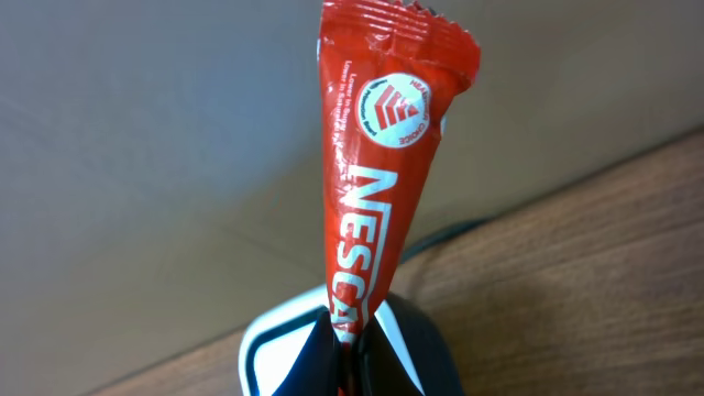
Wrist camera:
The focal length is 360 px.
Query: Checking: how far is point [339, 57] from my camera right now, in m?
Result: 0.064 m
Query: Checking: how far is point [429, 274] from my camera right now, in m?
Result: 0.234 m
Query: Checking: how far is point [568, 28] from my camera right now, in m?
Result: 0.124 m
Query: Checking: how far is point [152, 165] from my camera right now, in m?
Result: 0.151 m
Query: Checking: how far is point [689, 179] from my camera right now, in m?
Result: 0.174 m
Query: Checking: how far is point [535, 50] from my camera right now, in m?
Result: 0.130 m
